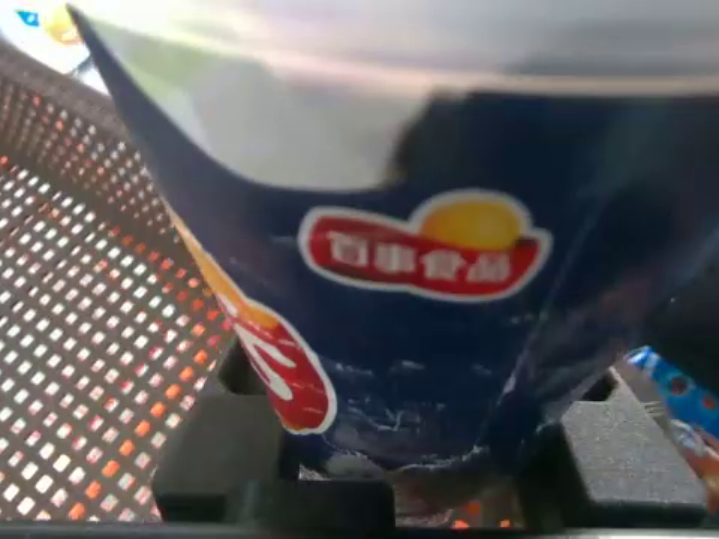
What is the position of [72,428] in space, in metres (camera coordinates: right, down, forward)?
(-0.148, 0.082, 0.248)

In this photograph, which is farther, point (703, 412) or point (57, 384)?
point (703, 412)

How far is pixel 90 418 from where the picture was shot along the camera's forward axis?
25.0 centimetres

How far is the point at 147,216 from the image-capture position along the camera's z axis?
283 mm

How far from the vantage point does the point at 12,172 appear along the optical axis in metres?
0.329

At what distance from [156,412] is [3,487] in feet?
0.261

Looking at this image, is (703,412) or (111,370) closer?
(111,370)

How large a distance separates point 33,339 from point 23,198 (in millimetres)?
104

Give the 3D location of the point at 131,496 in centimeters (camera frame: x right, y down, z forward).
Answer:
(-11.0, 10.9, 23.1)

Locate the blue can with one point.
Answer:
[451,300]

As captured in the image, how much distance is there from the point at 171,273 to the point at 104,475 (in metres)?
0.113

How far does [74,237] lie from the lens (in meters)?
0.302

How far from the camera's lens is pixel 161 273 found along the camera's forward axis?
0.289m

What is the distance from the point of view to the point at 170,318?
10.81 inches

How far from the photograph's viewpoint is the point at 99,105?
25.6 centimetres

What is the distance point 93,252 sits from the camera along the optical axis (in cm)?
29.7

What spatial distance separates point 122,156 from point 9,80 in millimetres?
83
